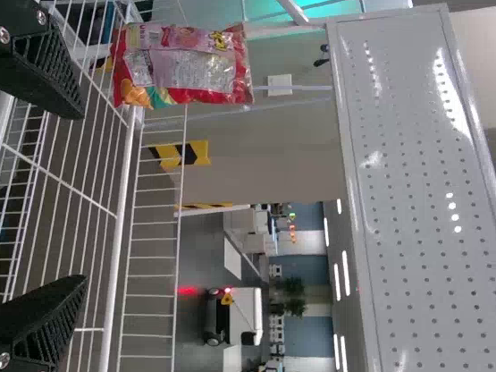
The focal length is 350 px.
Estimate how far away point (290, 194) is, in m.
2.214
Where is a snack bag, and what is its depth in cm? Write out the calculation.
Location: (165, 65)
Edges: (113, 67), (247, 60)
Apparent size = sqrt((247 - 113)^2 + (67 - 60)^2) = 134 px
Physical size: about 21.2 cm
Distance = focal length * physical size / apparent size = 350 * 21.2 / 134 = 55.4 cm
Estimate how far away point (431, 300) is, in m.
0.430
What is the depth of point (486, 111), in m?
1.507
